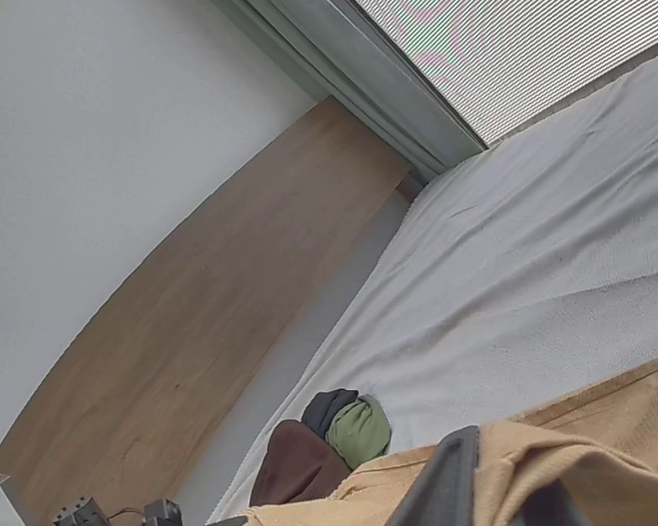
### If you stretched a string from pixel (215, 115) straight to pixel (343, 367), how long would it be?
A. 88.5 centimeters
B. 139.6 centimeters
A

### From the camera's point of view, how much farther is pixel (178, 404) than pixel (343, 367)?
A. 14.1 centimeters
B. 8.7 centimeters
A

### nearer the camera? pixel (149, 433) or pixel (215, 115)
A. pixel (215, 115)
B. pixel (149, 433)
B

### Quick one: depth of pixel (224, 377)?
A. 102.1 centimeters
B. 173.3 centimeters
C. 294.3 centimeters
A

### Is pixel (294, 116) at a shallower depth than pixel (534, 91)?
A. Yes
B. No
B

